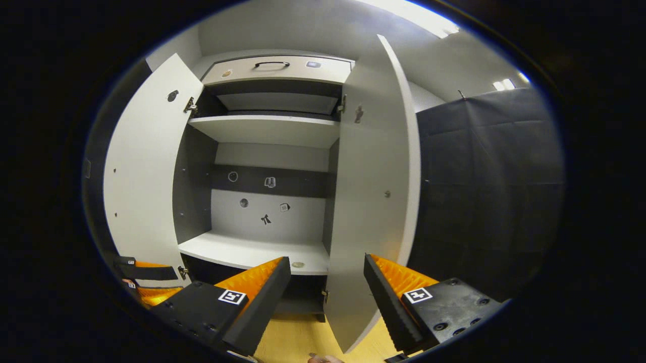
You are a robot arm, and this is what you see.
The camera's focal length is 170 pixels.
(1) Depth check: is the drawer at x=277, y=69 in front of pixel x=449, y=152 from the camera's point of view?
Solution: yes
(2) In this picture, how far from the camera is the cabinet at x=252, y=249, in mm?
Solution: Somewhere near 490 millimeters.
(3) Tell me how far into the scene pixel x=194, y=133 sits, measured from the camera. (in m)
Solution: Looks like 0.399 meters.
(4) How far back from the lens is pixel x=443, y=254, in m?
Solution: Close to 0.725 meters.
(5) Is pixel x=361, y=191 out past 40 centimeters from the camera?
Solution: no
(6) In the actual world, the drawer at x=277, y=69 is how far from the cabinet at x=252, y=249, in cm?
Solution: Estimated: 70.5 centimeters.
